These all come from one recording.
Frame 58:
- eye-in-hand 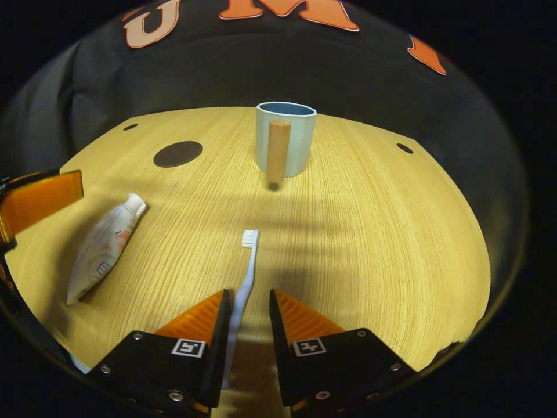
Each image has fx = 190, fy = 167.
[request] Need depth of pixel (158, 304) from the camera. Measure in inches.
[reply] 4.6
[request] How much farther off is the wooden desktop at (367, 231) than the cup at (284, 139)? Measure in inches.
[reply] 1.1
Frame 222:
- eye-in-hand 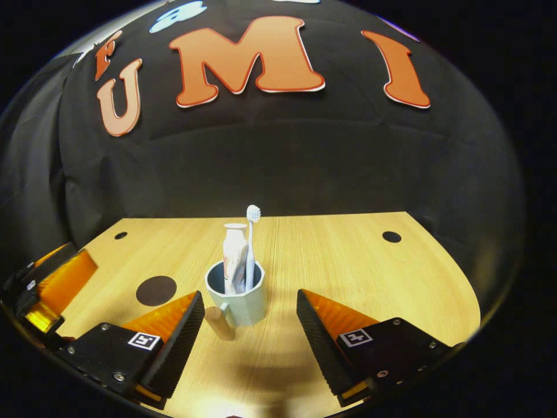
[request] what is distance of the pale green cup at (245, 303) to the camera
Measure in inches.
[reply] 7.2
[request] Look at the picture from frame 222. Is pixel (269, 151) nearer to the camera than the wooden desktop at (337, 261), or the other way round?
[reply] wooden desktop at (337, 261)
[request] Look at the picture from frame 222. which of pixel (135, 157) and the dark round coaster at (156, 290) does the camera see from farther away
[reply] pixel (135, 157)
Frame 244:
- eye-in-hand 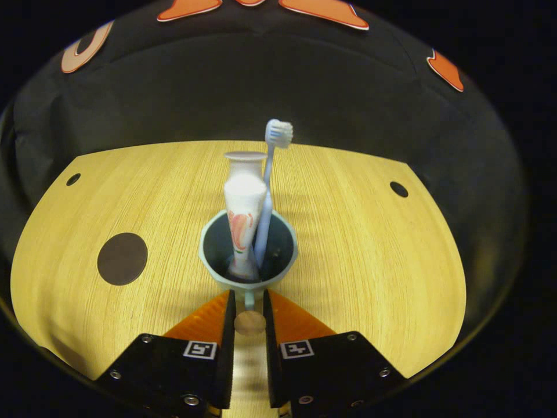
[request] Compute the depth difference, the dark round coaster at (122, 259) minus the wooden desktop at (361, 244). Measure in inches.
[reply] -3.2
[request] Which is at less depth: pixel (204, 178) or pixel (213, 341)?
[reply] pixel (213, 341)
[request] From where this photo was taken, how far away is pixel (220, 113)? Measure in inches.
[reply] 12.4
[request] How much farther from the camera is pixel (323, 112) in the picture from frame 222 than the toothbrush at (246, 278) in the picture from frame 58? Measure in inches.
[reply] 8.2
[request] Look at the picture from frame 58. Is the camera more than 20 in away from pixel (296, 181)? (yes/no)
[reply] No.
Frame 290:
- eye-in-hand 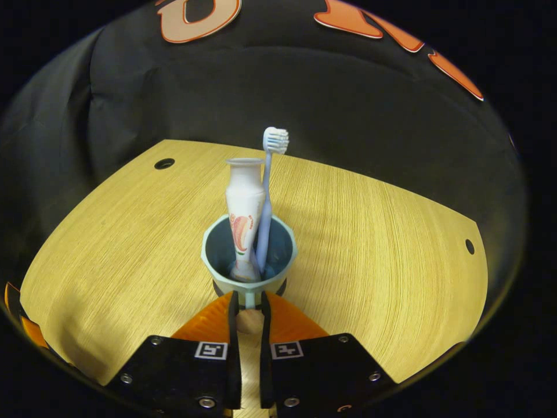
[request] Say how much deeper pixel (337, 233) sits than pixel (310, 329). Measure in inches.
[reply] 8.1
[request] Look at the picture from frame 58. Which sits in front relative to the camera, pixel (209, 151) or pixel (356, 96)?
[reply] pixel (209, 151)
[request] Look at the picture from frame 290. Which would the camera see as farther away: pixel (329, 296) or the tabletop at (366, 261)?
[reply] tabletop at (366, 261)
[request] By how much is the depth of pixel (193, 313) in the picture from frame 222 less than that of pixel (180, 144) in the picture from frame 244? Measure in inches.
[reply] 10.4
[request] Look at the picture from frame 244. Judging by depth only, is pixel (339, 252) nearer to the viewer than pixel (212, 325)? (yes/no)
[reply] No.
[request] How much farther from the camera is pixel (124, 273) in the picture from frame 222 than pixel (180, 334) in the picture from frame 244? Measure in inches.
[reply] 8.6
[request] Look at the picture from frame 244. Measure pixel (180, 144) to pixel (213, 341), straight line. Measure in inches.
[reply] 17.1
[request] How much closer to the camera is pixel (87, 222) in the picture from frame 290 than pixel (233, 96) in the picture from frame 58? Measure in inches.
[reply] 8.4
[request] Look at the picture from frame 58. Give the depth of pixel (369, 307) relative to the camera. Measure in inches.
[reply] 5.4
